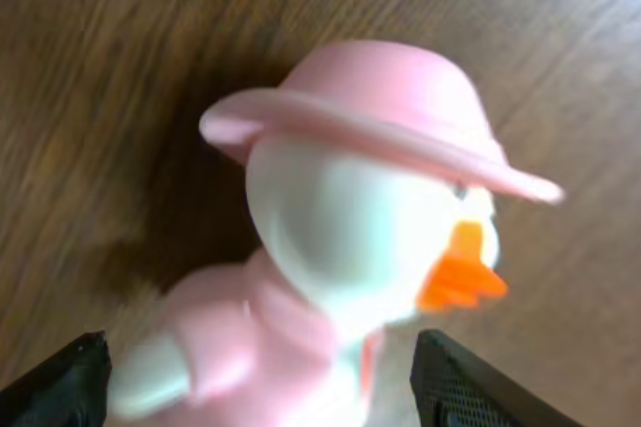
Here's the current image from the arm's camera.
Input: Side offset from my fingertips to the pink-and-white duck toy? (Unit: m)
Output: 0.018 m right
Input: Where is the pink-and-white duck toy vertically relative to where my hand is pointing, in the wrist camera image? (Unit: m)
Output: 0.046 m up
